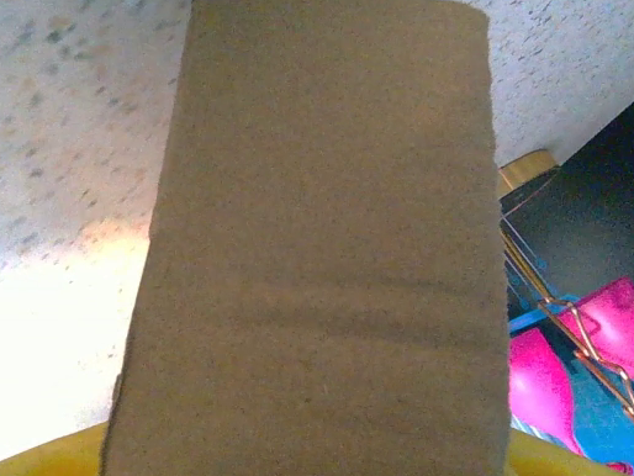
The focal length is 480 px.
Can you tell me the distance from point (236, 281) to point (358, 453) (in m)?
0.027

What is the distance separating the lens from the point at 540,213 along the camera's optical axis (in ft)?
2.143

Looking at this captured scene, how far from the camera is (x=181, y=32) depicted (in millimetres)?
106

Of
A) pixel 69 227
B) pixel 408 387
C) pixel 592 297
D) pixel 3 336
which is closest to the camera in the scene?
pixel 408 387

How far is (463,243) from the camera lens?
68mm

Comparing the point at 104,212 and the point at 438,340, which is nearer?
the point at 438,340

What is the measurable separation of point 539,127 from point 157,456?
0.373 metres

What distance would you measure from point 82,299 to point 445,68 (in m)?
0.169

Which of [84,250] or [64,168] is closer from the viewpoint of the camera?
[64,168]

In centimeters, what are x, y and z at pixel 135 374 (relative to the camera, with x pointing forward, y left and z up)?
(6.0, 2.4, -1.8)

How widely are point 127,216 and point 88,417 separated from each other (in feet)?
0.953

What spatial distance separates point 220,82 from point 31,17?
0.041 meters

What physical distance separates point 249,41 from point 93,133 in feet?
0.197

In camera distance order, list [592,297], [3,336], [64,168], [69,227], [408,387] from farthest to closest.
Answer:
[592,297] → [3,336] → [69,227] → [64,168] → [408,387]

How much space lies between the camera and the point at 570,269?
0.652m

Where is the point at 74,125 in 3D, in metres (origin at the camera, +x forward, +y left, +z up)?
(0.111, 0.057, 0.026)

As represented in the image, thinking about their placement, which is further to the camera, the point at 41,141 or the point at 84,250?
the point at 84,250

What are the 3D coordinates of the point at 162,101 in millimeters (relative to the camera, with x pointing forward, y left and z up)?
(120, 39, 34)

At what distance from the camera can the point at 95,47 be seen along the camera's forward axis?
0.316 feet

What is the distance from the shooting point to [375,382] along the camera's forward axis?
0.062 meters

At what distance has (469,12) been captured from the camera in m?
0.080

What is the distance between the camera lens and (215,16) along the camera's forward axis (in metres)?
0.077

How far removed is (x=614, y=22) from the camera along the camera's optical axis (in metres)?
0.256
